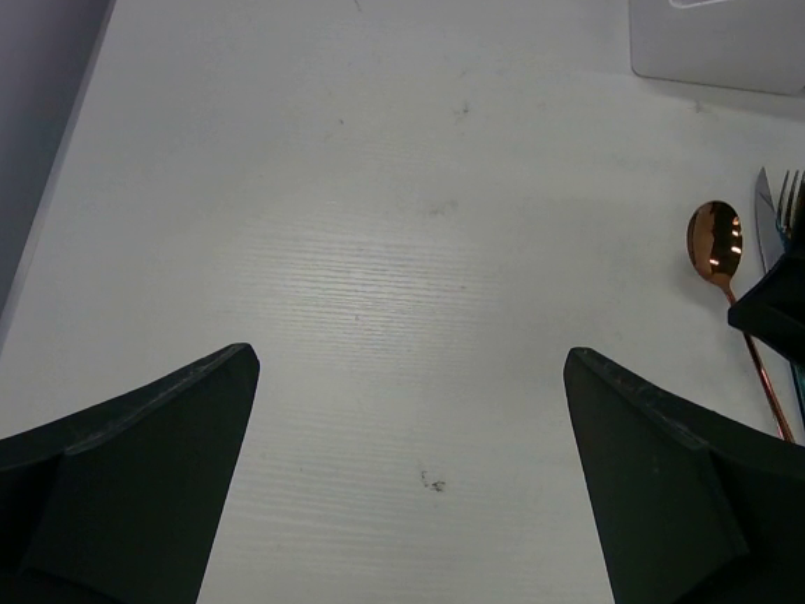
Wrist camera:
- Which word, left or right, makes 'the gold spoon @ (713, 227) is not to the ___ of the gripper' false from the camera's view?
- Right
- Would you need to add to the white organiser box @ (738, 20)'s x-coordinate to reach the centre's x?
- No
